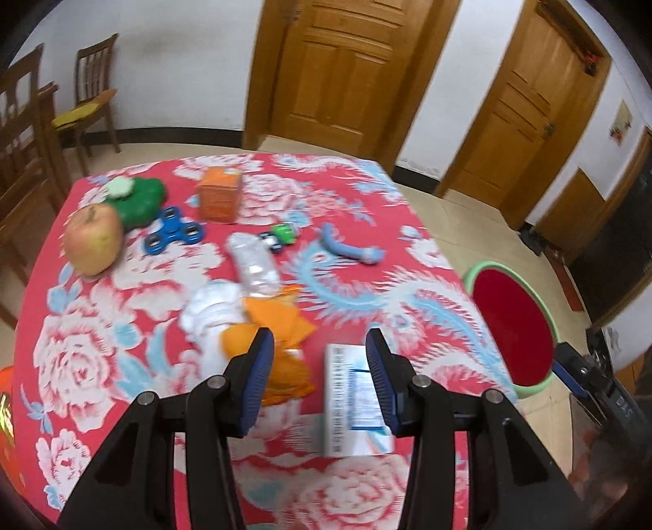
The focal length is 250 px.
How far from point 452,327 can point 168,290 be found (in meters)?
0.292

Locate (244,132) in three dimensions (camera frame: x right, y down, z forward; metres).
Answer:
(-0.481, -0.847, 1.324)

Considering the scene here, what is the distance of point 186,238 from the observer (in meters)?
0.234

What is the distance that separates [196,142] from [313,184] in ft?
4.946

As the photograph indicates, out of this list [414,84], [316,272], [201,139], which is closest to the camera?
[316,272]

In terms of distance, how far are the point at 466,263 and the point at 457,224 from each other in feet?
1.122

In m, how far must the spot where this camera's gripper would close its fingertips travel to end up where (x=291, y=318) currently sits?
0.051

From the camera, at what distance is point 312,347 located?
203 mm

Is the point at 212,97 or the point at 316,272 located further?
the point at 212,97

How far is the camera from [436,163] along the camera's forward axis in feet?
4.634

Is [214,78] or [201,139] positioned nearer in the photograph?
[214,78]

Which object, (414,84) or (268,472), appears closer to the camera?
(268,472)

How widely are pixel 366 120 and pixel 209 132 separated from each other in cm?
103.6

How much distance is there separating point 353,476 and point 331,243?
0.222 m

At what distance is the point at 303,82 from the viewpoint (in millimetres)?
1285

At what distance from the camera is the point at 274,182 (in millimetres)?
333

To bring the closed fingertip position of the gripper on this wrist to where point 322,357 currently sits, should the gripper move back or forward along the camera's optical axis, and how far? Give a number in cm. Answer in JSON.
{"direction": "forward", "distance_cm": 6.8}

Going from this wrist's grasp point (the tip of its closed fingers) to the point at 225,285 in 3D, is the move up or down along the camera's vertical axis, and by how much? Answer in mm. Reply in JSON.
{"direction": "up", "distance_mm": 23}

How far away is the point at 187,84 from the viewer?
1039 millimetres

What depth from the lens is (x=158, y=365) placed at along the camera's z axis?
160mm

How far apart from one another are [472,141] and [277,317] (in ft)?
5.519

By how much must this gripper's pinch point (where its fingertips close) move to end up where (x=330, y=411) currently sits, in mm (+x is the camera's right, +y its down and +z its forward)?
(6, 63, 24)

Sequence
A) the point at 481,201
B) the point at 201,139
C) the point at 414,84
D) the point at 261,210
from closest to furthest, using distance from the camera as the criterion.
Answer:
the point at 261,210, the point at 414,84, the point at 201,139, the point at 481,201

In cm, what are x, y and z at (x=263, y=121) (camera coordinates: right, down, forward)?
(-39.6, -98.7, 142.9)

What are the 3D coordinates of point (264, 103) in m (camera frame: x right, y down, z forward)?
(-0.372, -1.061, 1.317)

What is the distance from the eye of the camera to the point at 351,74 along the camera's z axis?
1.208 meters

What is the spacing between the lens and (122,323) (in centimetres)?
16.9
